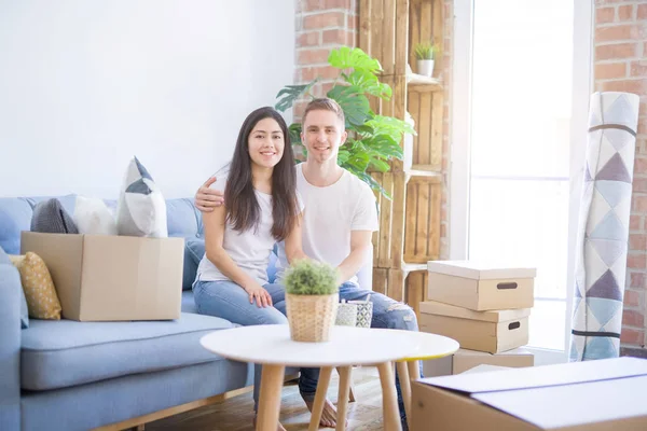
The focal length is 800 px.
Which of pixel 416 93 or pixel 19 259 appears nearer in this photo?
pixel 19 259

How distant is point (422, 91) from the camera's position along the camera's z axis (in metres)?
4.39

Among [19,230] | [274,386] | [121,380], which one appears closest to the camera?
[274,386]

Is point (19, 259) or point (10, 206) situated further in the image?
point (10, 206)

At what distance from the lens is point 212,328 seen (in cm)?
237

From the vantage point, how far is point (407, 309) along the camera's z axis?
8.84ft

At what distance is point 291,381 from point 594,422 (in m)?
2.28

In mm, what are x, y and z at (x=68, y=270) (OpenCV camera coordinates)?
(-698, 152, 2178)

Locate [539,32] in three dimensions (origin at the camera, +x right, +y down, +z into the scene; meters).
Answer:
(1.10, -0.93, 4.05)

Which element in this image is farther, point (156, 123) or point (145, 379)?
point (156, 123)

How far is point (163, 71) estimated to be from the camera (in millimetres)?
3572

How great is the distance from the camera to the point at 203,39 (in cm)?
380

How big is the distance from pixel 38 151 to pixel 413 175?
1.93 metres

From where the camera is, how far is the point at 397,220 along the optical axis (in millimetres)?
4113

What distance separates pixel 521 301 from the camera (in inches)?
131

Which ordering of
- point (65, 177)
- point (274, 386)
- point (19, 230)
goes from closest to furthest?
point (274, 386) → point (19, 230) → point (65, 177)

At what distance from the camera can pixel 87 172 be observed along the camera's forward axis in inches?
127

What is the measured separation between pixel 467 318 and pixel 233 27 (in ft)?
6.11

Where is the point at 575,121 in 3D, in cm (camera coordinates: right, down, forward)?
(123, -46, 388)

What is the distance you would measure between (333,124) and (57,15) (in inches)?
47.0

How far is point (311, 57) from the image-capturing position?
14.0 feet

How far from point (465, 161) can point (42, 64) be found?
223 cm

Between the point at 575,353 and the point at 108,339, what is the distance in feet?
7.40
